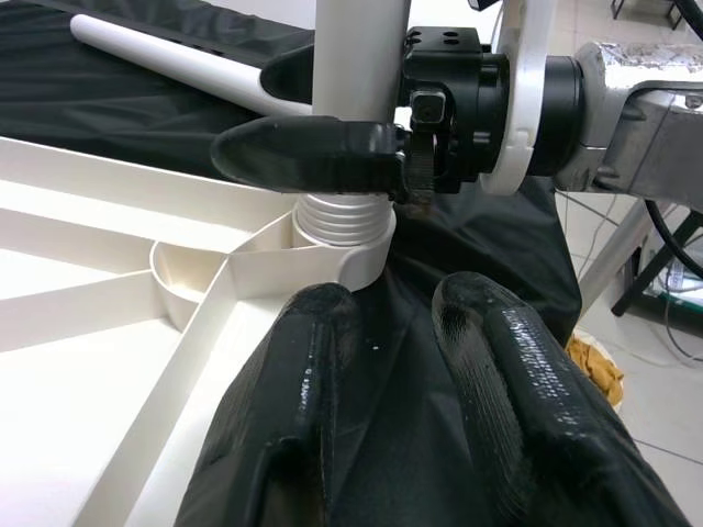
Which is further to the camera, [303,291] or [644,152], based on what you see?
[644,152]

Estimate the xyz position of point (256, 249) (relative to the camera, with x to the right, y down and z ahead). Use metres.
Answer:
(-0.044, -0.006, 0.198)

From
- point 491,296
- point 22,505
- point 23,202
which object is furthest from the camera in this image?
point 23,202

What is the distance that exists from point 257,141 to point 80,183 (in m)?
0.150

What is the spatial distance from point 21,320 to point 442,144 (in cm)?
17.8

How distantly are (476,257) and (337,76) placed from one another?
0.127 m

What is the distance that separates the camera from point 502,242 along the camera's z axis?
10.46 inches

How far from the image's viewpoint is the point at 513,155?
0.511 ft

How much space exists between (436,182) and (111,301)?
5.53 inches

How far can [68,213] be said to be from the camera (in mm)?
245

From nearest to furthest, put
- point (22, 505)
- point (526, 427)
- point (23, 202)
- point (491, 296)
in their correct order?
1. point (526, 427)
2. point (491, 296)
3. point (22, 505)
4. point (23, 202)

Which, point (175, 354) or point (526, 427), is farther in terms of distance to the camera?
point (175, 354)

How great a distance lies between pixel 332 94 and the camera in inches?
7.09

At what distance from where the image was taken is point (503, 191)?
0.168 m

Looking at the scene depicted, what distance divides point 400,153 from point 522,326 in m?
0.098

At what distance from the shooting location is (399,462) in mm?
160

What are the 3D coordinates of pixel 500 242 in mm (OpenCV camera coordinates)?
(84, -12, 265)

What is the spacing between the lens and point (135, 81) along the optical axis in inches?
13.79

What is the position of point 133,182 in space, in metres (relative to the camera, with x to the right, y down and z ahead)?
(-0.121, -0.043, 0.244)

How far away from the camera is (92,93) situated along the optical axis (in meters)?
0.328

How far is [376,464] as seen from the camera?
159mm

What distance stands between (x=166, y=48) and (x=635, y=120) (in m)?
0.341

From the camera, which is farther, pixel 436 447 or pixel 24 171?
pixel 24 171
